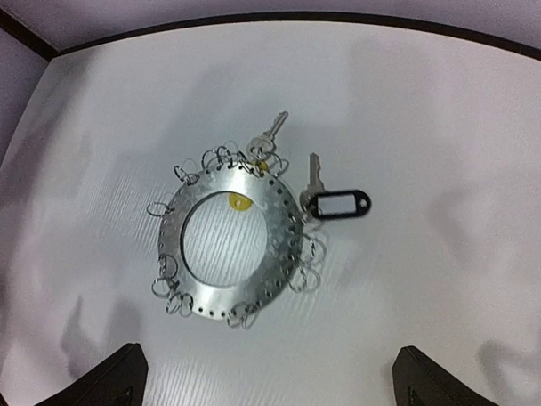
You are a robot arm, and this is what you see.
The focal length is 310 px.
Horizontally, the silver key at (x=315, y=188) falls on this side of the gripper in the photo: right
The move from the silver key at (x=315, y=188) to the yellow tag at (x=239, y=202) in camera left/right, up/down and forward/back is 6.3 centimetres to the left, 1.1 centimetres down and 2.1 centimetres forward.
